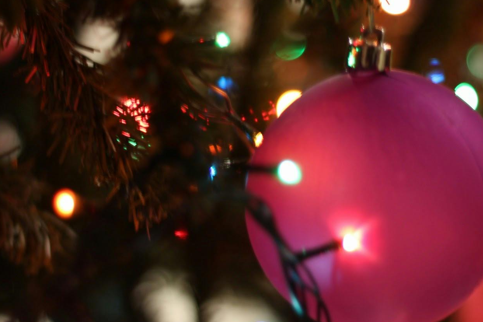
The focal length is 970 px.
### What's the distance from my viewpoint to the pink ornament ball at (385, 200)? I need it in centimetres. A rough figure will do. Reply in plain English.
Close to 22 centimeters.

